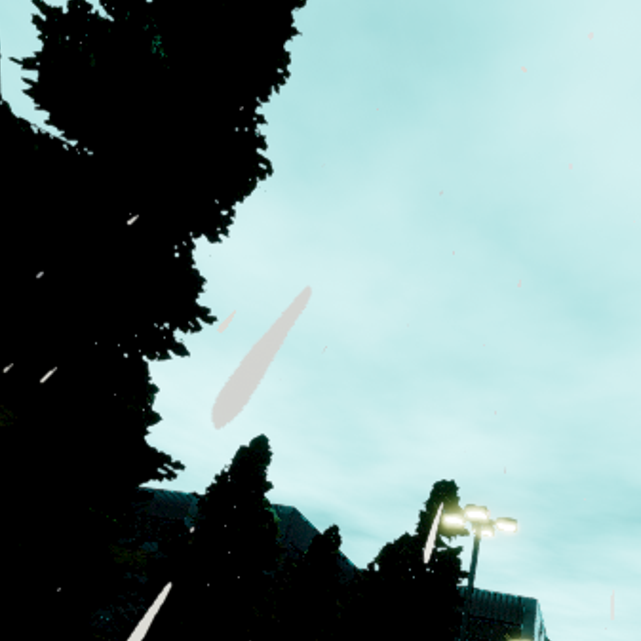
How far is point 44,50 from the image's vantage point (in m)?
11.5

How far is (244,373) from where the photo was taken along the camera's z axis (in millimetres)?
614

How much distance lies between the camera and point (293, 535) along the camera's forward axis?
43.3 m

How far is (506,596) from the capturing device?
48.8 m

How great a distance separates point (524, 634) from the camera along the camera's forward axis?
46.3 metres

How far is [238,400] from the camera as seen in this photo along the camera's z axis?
23.2 inches
